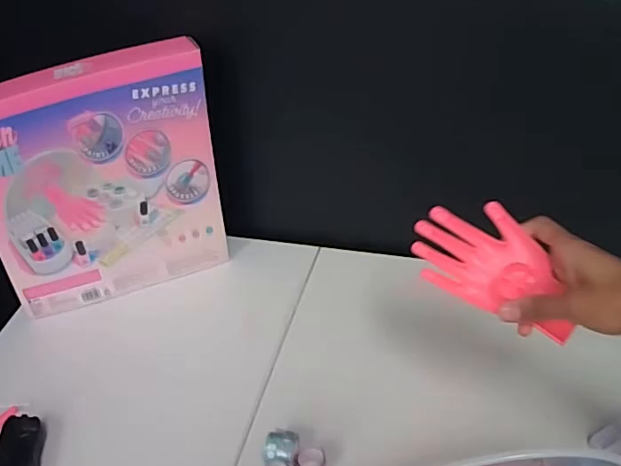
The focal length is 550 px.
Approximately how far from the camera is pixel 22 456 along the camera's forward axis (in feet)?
1.602

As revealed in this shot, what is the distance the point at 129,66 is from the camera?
57.6cm

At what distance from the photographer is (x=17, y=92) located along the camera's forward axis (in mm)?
550

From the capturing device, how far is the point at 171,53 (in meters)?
0.587

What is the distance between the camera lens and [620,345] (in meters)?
0.569

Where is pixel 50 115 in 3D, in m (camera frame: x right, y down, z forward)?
(-0.297, -0.132, 0.557)

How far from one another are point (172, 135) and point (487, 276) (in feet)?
1.301

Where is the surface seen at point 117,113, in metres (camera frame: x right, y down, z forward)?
(-0.223, -0.136, 0.589)

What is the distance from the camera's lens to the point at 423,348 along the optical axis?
1.979 feet

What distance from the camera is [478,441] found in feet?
1.640

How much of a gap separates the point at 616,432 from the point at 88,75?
696mm

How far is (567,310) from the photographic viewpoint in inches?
14.88

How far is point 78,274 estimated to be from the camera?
26.44 inches

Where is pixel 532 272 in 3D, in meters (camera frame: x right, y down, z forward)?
(0.183, 0.032, 0.425)
